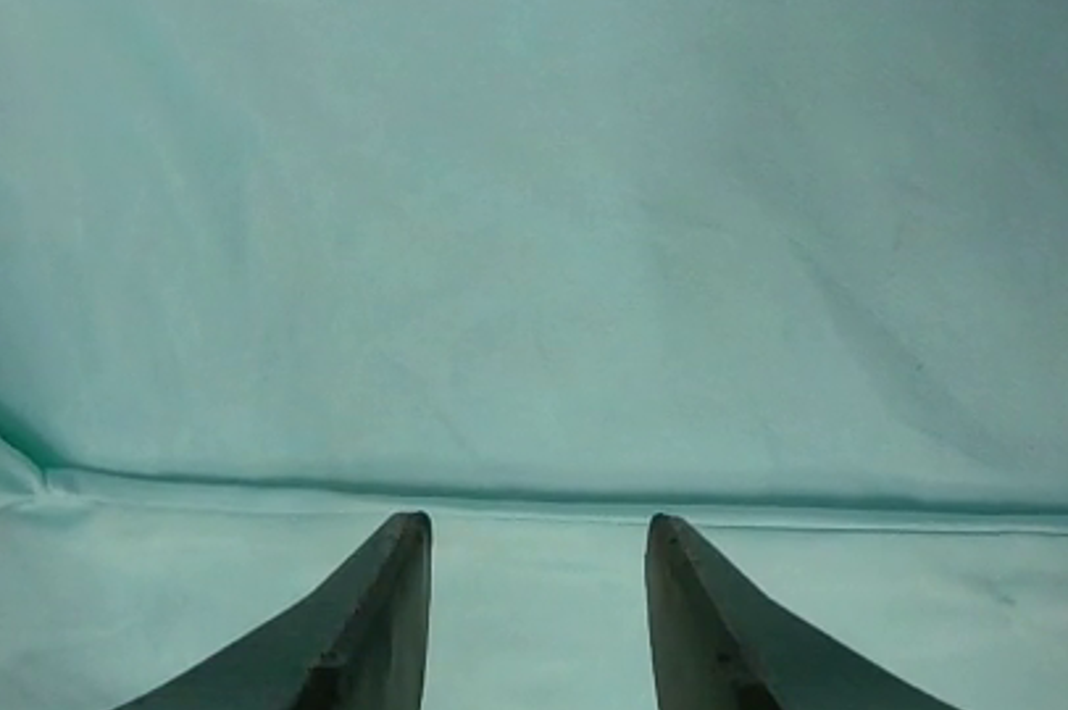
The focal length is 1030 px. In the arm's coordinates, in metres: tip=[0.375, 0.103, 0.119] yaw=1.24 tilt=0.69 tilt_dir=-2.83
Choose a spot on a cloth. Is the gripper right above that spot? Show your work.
Cloth: at (540, 153)
Going straight down, the gripper lands at: (748, 345)
Offset right in the picture ≈ -0.053 m
Offset up in the picture ≈ 0.042 m
Picture right, in the arm's axes = (cos(yaw), sin(yaw)) = (cos(1.24), sin(1.24)) = (0.325, 0.946)
Picture up, in the arm's axes = (-sin(yaw), cos(yaw)) = (-0.946, 0.325)
Move = offset right * picture right + offset up * picture up = -0.053 * (0.325, 0.946) + 0.042 * (-0.946, 0.325) = (-0.057, -0.036) m
New position = tip + move = (0.375, 0.103) + (-0.057, -0.036) = (0.318, 0.067) m
Distance to move = sqrt((-0.057)^2 + (-0.036)^2) = 0.067 m
Lined up (within 0.02 m)? 0.067 >= 0.02, so no
